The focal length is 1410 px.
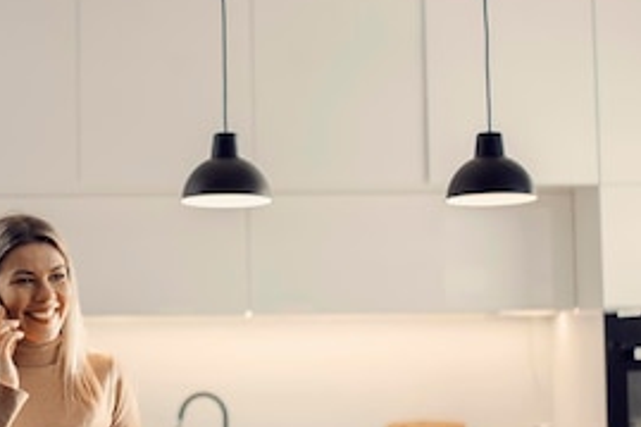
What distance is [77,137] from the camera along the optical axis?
188 inches

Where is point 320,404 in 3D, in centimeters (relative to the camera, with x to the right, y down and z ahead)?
(0, 72, 530)

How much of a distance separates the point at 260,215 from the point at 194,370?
27.3 inches

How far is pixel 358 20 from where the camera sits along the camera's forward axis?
497cm

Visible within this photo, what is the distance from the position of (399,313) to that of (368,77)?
32.4 inches

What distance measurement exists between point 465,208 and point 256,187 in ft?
6.02

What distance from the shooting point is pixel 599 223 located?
4.93 metres

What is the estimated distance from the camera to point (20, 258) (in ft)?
7.99

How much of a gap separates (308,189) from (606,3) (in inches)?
47.8

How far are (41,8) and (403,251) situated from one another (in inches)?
59.3

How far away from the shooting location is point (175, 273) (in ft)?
15.9

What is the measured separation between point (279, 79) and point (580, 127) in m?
1.04

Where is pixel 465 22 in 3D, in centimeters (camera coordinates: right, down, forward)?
(49, -65, 499)

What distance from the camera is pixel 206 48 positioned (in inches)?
192

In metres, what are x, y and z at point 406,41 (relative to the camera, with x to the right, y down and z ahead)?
(0.29, -0.59, 4.97)

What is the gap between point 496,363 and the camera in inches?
212

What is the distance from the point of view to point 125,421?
8.34 feet

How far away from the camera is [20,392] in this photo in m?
2.34
